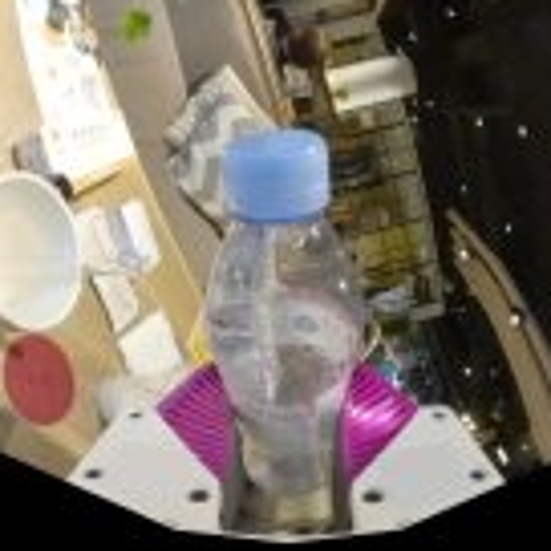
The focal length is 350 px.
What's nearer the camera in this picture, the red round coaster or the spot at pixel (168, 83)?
red round coaster
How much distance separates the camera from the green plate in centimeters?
green plate not found
